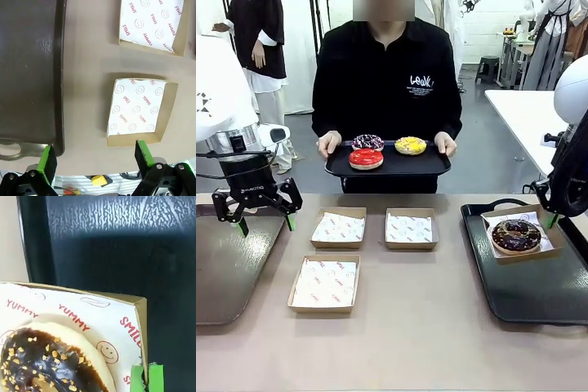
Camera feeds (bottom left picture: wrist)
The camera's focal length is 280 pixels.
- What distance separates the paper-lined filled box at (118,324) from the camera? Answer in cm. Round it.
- It's roughly 15 centimetres from the lens.
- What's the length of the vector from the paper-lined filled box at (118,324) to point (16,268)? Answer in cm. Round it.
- 20 centimetres or so.
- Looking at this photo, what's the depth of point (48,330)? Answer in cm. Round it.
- Around 16 centimetres.
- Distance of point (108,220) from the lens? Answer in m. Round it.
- That's 0.26 metres.
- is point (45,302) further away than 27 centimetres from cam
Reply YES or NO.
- NO
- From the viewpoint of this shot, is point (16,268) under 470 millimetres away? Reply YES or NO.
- YES
